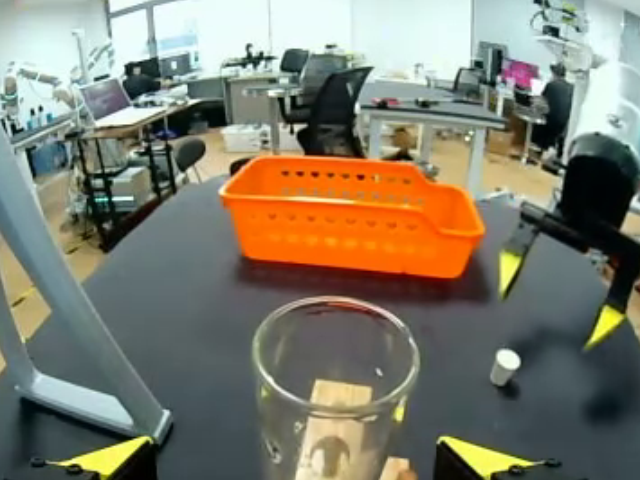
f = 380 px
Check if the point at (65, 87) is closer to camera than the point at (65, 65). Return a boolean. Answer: true
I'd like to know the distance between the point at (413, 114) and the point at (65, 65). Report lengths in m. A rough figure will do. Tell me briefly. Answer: Best guess: 5.2 m.
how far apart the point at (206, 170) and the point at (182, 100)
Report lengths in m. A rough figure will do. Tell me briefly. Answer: Estimated: 1.1 m.
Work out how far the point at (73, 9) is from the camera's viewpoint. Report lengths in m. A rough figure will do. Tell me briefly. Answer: Close to 4.1 m.
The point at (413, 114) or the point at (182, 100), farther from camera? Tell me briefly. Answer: It would be the point at (182, 100).
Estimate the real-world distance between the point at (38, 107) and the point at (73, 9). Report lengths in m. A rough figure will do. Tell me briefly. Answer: Roughly 3.2 m.
